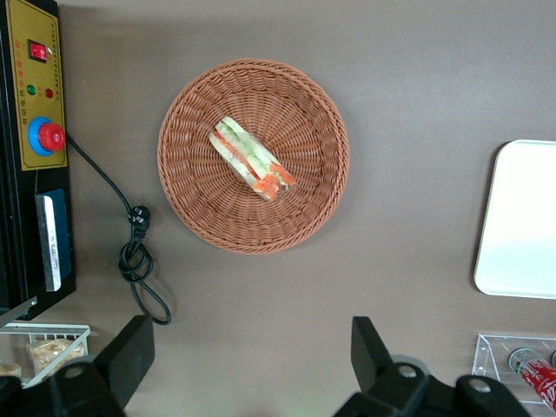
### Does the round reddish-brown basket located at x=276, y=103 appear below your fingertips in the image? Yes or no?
No.

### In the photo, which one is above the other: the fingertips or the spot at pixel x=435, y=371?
The fingertips.

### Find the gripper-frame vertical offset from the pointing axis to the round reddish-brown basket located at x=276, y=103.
161 mm up.

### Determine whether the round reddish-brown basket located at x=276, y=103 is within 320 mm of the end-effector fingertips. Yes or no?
No.

